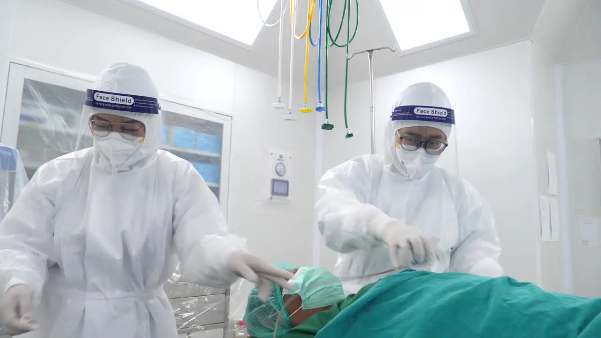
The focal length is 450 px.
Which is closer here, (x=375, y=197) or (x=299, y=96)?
(x=375, y=197)

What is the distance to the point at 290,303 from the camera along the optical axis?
3.41 ft

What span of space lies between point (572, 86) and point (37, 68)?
2.94m

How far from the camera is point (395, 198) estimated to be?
148cm

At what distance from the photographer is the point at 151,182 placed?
1.30 meters

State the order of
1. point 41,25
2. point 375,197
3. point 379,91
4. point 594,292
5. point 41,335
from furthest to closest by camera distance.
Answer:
point 379,91, point 594,292, point 41,25, point 375,197, point 41,335

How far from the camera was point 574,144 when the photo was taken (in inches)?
104

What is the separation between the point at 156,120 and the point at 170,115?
1293mm

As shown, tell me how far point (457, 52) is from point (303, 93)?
113cm

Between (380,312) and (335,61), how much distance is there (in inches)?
103

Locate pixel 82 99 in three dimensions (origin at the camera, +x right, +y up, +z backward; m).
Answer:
(-1.09, 0.35, -2.24)

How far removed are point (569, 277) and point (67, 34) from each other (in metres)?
3.03

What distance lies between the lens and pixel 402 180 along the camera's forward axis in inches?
59.0

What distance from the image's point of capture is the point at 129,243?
1210mm

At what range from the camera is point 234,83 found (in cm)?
295

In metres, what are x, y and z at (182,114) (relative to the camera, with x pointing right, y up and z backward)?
(-0.69, 0.32, -2.62)

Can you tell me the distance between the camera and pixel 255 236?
9.67 feet

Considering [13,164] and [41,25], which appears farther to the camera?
[41,25]

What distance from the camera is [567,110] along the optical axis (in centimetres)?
271

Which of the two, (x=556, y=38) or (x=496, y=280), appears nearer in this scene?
(x=496, y=280)

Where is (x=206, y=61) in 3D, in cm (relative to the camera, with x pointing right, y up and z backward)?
(-59, 67, -279)

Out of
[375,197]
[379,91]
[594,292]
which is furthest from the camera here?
[379,91]

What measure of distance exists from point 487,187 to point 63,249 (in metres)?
2.19
